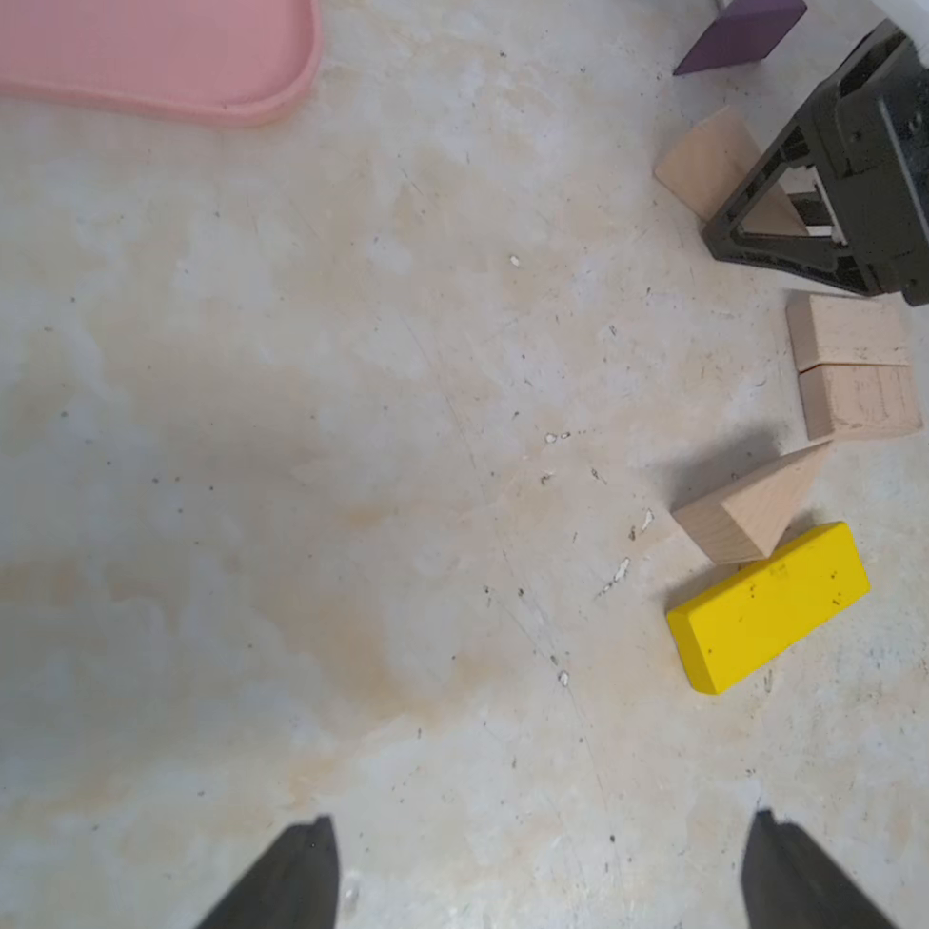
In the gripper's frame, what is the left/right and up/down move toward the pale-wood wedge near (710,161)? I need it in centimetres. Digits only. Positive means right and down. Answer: [+7.8, -7.4]
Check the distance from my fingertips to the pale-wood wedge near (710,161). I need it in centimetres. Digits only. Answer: 24.1
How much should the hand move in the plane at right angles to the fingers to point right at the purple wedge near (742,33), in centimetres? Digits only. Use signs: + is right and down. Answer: [+10.2, -12.0]
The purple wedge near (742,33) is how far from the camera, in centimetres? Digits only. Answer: 28.5
